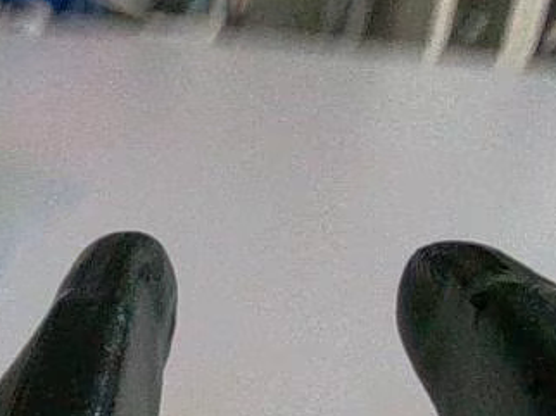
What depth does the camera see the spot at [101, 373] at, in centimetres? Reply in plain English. The estimated depth of the spot at [101, 373] from the camera is 6.5 centimetres.
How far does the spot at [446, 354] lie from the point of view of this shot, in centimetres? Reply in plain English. The spot at [446, 354] has a depth from the camera of 9.2 centimetres.
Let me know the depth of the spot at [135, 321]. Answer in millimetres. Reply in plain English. The estimated depth of the spot at [135, 321] from the camera is 76 millimetres.
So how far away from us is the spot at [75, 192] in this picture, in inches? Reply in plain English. Looking through the camera, the spot at [75, 192] is about 12.6 inches away.
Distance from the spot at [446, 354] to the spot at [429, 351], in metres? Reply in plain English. A string stretched from the spot at [429, 351] to the spot at [446, 354] would measure 0.007 metres.
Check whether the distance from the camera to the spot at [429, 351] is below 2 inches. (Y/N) N
